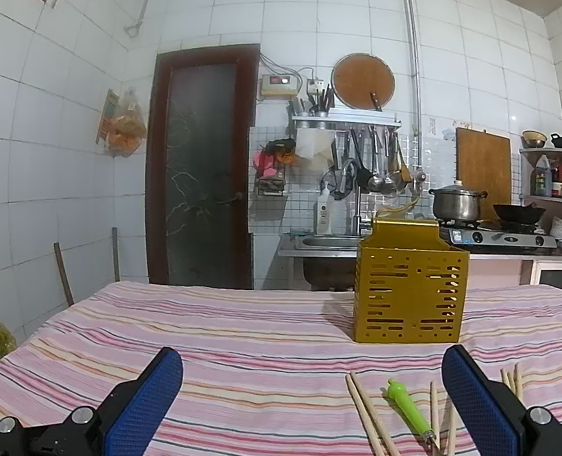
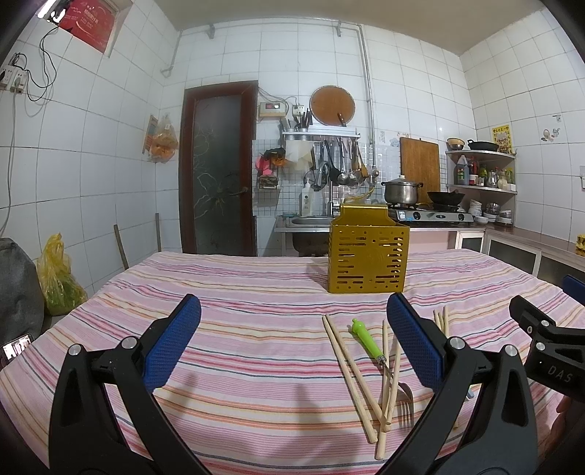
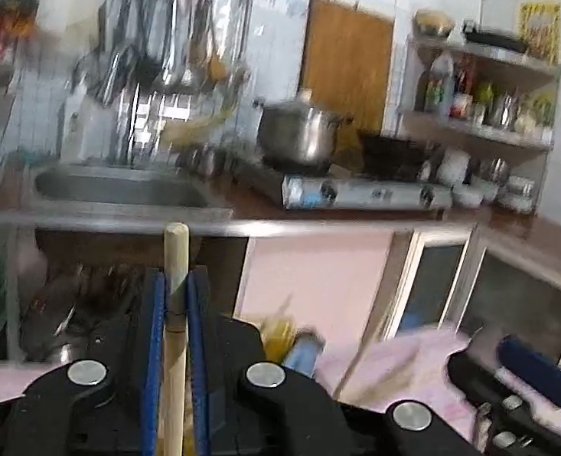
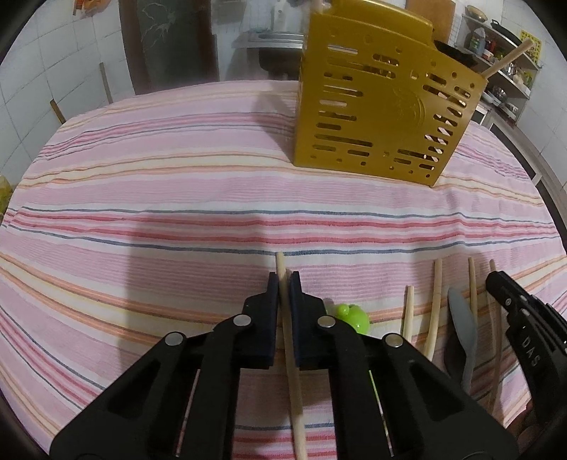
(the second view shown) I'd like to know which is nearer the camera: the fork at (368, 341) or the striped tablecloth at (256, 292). The fork
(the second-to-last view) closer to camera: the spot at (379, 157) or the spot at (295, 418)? The spot at (295, 418)
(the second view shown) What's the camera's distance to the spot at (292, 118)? Around 5.2 feet
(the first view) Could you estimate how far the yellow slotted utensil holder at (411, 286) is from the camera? Around 1.2 feet
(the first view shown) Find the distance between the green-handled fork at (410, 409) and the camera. Around 0.7 feet
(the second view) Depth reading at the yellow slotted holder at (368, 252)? Around 1.3 feet
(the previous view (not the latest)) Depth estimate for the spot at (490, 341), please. Around 0.7 feet
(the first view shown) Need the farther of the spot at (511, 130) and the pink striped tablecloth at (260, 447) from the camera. The spot at (511, 130)
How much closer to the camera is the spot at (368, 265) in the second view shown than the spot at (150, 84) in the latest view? 2.3 feet
